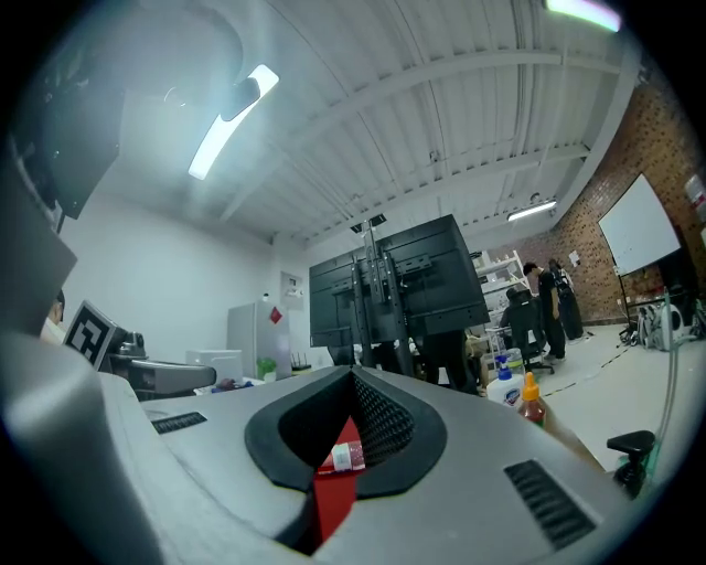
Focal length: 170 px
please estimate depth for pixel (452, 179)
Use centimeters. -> 207.8 cm
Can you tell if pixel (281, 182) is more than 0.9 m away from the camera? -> yes
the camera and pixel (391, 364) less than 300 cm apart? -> yes
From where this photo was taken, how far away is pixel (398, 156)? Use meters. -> 1.794 m
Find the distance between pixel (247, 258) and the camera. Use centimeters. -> 234.5 cm
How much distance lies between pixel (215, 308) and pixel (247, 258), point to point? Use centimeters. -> 91.6 cm
